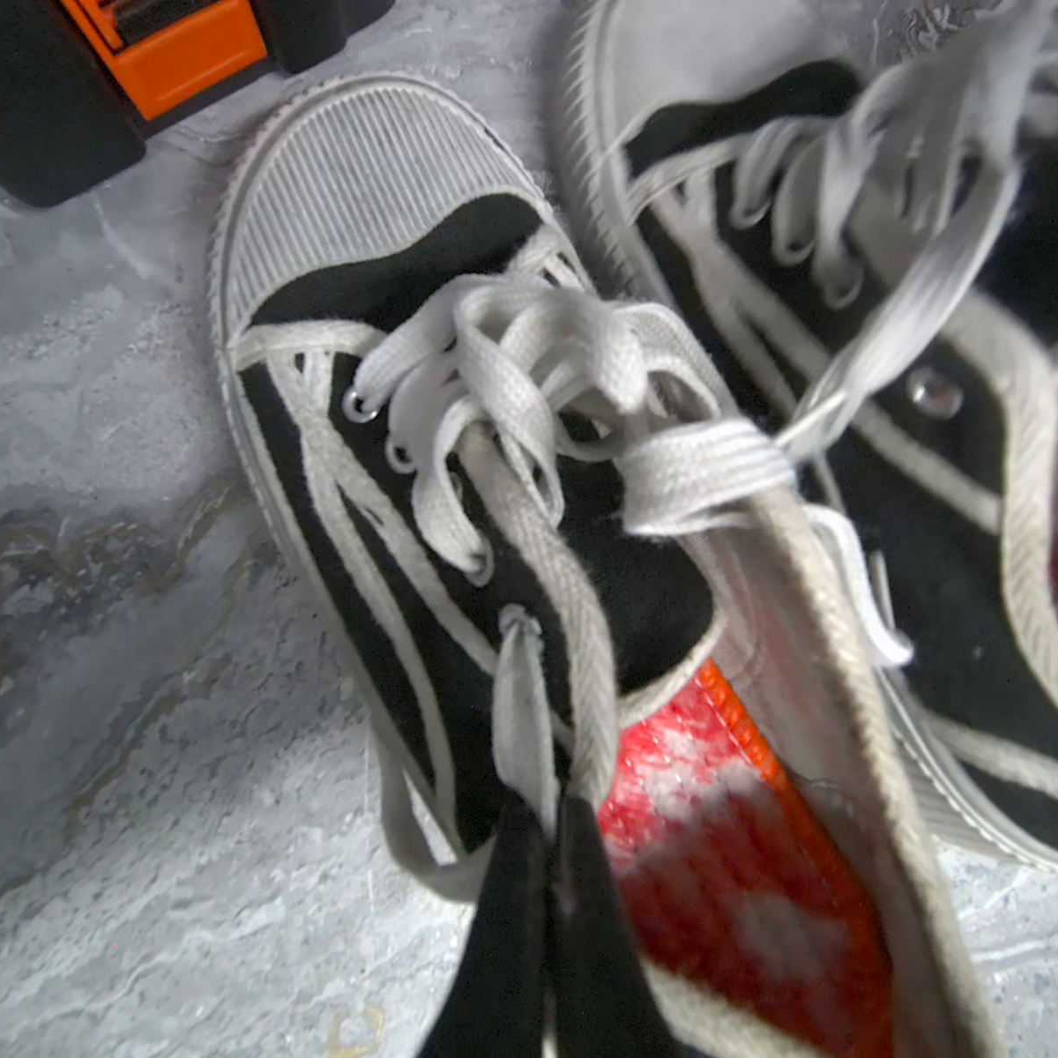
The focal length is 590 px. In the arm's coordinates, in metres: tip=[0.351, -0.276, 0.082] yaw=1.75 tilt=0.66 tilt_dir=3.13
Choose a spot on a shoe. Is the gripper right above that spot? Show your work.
Shoe: pixel (848, 262)
Spot straight below the gripper: (519, 744)
Offset right in the picture ≈ 0.063 m
Offset up in the picture ≈ 0.100 m
Picture right, in the arm's axes = (cos(yaw), sin(yaw)) = (cos(1.75), sin(1.75)) = (-0.178, 0.984)
Picture up, in the arm's axes = (-sin(yaw), cos(yaw)) = (-0.984, -0.178)
Move = offset right · picture right + offset up · picture up = 0.063 · (-0.178, 0.984) + 0.100 · (-0.984, -0.178) = (-0.110, 0.044) m
Target = tip + move = (0.351, -0.276) + (-0.110, 0.044) = (0.241, -0.232) m
Length of the move = √((-0.110)² + 0.044²) = 0.118 m
Lined up (within 0.02 m)? 0.118 ≥ 0.02, so no
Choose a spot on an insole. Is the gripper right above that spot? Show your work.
Insole: pixel (737, 835)
Spot straight below the gripper: (519, 744)
Offset right in the picture ≈ 0.037 m
Offset up in the picture ≈ -0.007 m
Picture right, in the arm's axes = (cos(yaw), sin(yaw)) = (cos(1.75), sin(1.75)) = (-0.178, 0.984)
Picture up, in the arm's axes = (-sin(yaw), cos(yaw)) = (-0.984, -0.178)
Move = offset right · picture right + offset up · picture up = 0.037 · (-0.178, 0.984) + (-0.007) · (-0.984, -0.178) = (0.000, 0.038) m
Target = tip + move = (0.351, -0.276) + (0.000, 0.038) = (0.351, -0.238) m
Length of the move = √(0.000² + 0.038²) = 0.038 m
Lined up (within 0.02 m)? 0.038 ≥ 0.02, so no
